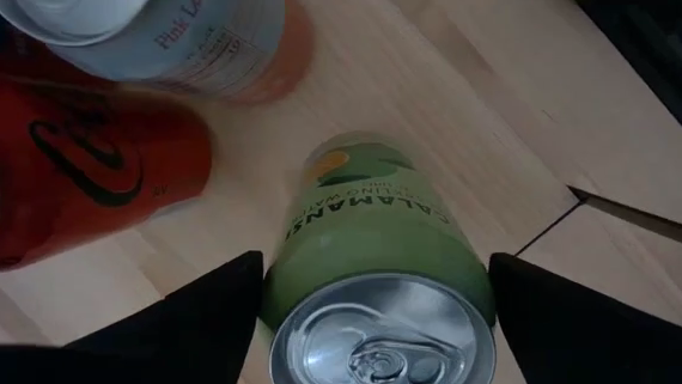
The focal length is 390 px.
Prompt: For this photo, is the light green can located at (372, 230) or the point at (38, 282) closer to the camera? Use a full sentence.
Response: Of the point at (38, 282) and the light green can located at (372, 230), the one nearer the lens is the light green can located at (372, 230).

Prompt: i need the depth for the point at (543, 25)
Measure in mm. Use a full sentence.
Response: The distance from the camera to the point at (543, 25) is 225 mm.

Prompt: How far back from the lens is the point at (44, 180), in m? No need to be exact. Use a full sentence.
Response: The point at (44, 180) sits 0.12 m from the camera.

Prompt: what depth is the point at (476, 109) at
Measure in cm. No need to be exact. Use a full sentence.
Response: The estimated depth of the point at (476, 109) from the camera is 20 cm.

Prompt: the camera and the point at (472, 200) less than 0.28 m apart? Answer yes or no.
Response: Yes

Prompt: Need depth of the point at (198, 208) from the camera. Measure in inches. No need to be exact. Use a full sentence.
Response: The point at (198, 208) has a depth from the camera of 9 in.

